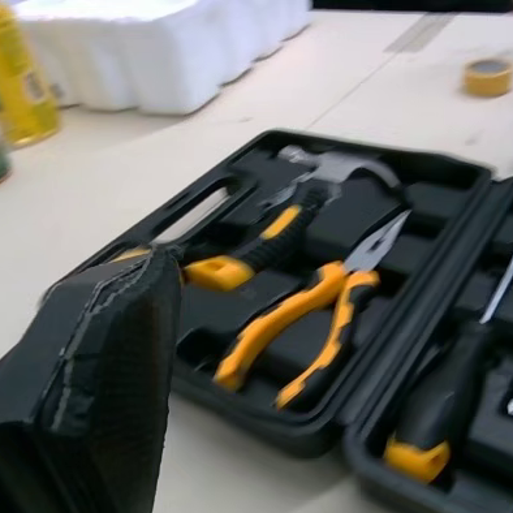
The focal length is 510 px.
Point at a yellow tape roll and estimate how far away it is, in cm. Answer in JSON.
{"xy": [488, 77], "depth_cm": 46.7}
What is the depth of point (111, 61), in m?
0.51
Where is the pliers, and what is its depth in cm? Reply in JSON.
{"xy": [349, 280], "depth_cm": 27.1}
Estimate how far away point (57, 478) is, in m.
0.06
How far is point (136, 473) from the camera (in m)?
0.07
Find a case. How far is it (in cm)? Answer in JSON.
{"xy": [468, 221], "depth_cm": 29.2}
